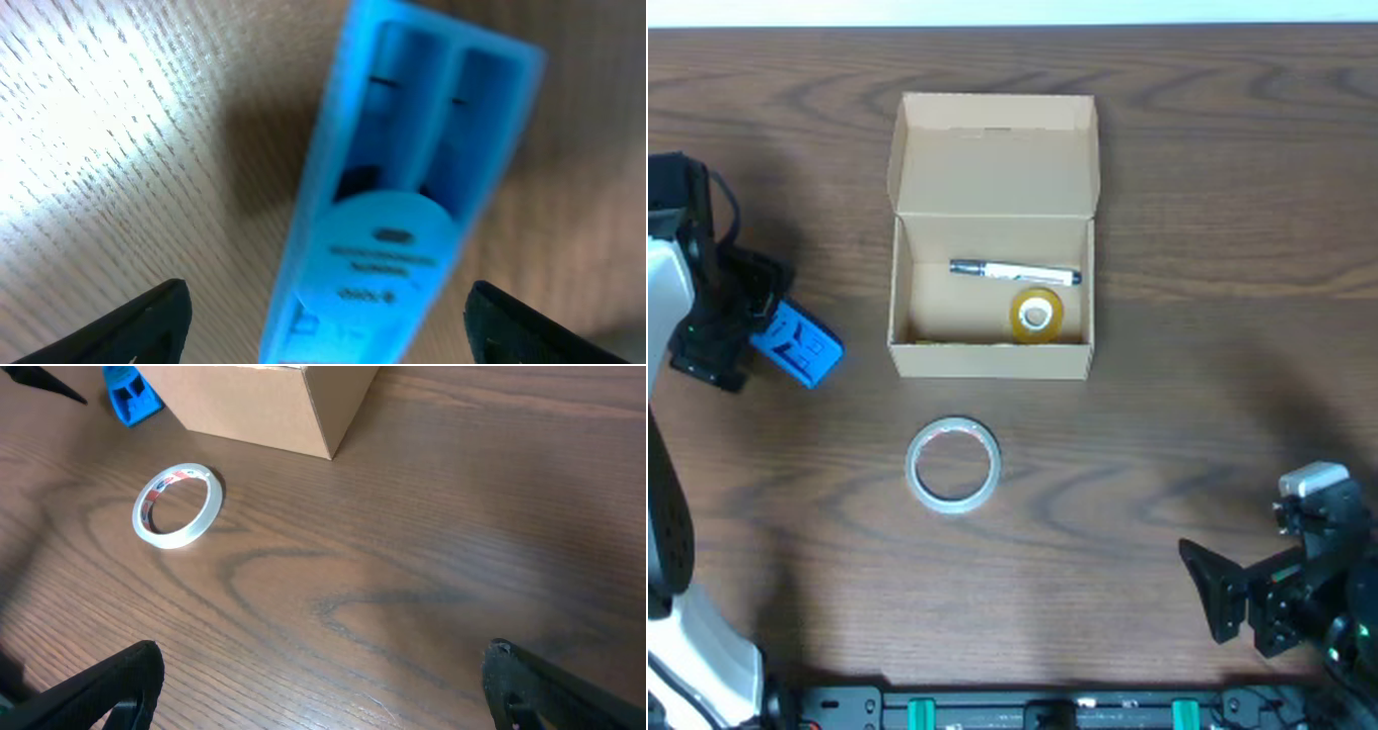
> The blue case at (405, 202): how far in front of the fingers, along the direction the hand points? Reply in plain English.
For the fingertips to be even with the blue case at (405, 202), the arm must advance 12 millimeters.
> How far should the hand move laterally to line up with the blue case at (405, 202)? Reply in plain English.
Seen from the wrist camera, the blue case at (405, 202) is offset from the fingertips by 24 millimeters right.
